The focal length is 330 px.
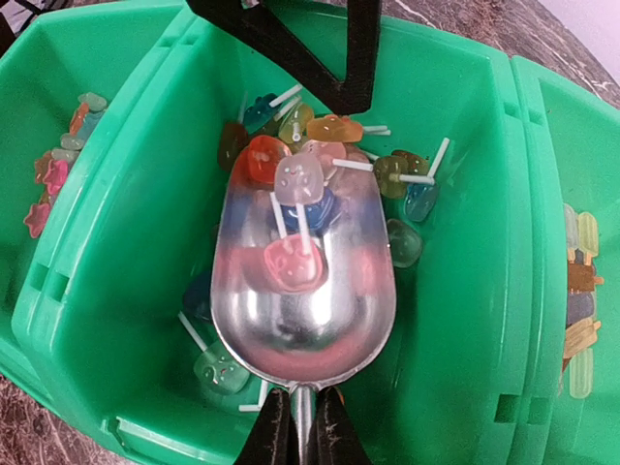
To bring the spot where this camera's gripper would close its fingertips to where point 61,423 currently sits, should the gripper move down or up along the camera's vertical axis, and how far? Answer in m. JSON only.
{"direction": "down", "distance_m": 0.046}

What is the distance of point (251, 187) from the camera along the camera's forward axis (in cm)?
12.2

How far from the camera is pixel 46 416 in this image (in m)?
0.119

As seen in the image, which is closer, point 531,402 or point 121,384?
point 531,402

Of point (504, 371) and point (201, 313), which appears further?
point (201, 313)

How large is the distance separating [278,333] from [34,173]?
16.9 centimetres

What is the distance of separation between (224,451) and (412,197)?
0.126 meters

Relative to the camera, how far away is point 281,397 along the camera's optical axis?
0.274 ft

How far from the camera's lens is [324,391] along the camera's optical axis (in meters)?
0.085

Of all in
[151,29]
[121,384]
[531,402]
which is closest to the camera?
[531,402]

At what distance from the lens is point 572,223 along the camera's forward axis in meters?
0.142

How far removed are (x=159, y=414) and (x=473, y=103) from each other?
0.164 metres

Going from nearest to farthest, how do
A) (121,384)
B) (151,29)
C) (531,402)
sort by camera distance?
(531,402) → (121,384) → (151,29)

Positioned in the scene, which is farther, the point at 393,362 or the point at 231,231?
the point at 393,362

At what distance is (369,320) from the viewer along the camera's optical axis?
9.7 cm

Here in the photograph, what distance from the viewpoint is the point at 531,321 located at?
67 millimetres

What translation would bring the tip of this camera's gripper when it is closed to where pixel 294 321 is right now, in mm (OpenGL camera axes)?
(-2, 25, -4)

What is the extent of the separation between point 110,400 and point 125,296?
1.39 inches

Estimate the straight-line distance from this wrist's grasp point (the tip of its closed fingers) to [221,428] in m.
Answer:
0.035

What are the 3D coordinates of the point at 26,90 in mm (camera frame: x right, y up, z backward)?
(-151, 78, -127)

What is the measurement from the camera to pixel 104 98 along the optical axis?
0.513 feet

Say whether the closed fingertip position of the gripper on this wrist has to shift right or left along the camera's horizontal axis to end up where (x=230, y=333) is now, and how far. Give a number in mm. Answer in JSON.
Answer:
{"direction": "left", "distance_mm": 21}

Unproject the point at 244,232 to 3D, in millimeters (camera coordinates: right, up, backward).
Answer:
(-19, 0, -110)

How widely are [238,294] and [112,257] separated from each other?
39 mm

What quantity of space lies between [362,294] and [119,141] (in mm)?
86

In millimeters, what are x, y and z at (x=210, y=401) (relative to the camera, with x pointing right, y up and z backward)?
(-37, -70, -122)

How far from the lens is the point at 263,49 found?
0.105m
